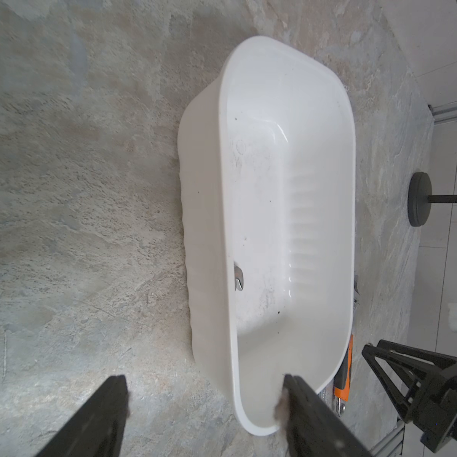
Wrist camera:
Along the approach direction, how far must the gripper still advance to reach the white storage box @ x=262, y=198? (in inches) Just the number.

6.6

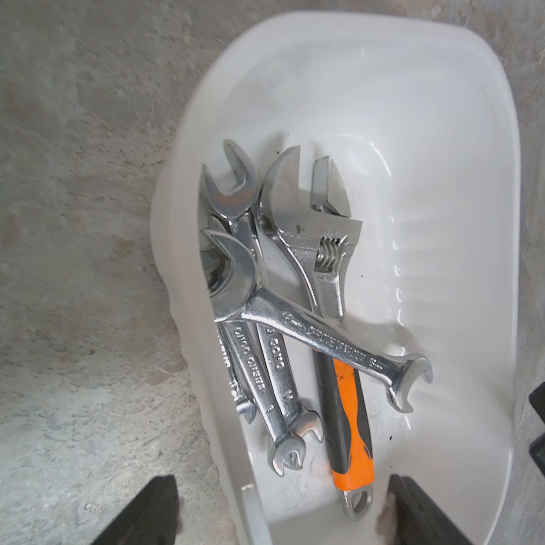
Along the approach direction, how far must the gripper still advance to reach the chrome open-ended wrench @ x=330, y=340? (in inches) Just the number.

2.9

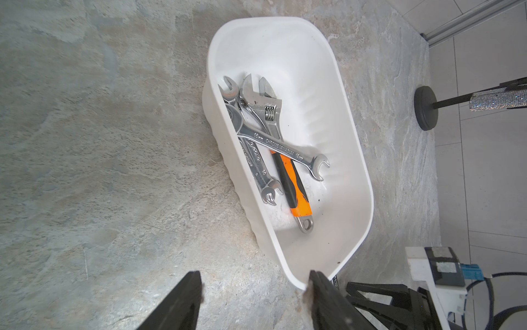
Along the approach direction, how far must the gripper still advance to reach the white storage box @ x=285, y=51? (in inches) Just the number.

7.3

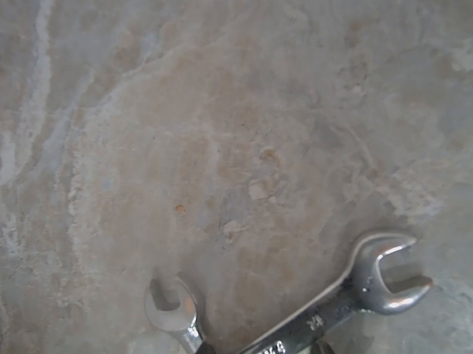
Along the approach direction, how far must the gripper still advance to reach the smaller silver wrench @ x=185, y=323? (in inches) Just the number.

0.4

